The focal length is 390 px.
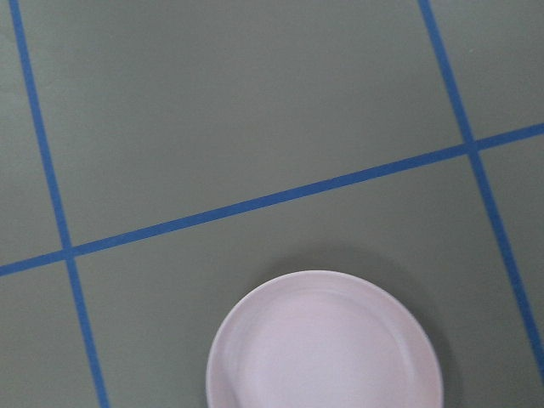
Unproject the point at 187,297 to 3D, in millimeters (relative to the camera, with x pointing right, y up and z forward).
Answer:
(-80, -88, 376)

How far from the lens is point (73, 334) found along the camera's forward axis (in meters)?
0.385

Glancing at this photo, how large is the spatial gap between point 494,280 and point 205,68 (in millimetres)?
328

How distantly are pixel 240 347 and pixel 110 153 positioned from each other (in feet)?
0.733

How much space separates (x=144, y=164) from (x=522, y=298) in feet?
1.195

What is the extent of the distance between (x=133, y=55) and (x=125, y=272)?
213mm

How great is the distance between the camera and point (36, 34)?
401 millimetres

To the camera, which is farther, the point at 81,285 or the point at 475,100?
the point at 81,285

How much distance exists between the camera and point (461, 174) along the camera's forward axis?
1.157 ft

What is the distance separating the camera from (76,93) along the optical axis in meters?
0.393

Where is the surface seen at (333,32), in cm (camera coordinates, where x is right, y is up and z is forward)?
(5.8, 16.2, 36.9)

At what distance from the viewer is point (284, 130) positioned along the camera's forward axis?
1.216 feet

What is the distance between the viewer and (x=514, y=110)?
1.150 ft

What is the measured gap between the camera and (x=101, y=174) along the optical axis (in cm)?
38.7

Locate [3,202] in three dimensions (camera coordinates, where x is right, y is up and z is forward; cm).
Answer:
(-27.0, 0.3, 39.6)

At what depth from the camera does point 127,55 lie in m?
0.389

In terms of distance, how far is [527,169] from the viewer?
0.348 m

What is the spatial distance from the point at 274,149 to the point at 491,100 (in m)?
0.200

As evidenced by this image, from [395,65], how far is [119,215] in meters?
0.297

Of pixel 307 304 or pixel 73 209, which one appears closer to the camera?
pixel 307 304
